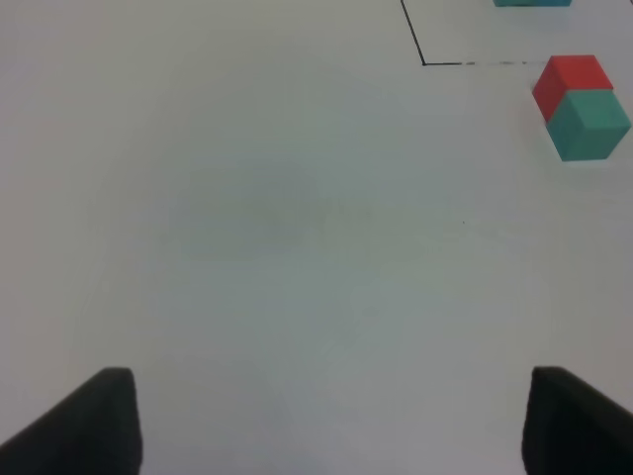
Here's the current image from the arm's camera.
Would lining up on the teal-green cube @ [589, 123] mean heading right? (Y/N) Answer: Y.
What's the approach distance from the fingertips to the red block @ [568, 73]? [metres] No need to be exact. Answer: 0.39 metres ahead.
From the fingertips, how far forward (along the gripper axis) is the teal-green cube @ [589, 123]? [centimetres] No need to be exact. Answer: About 35 centimetres.
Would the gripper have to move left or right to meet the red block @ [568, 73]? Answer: Easy: right.
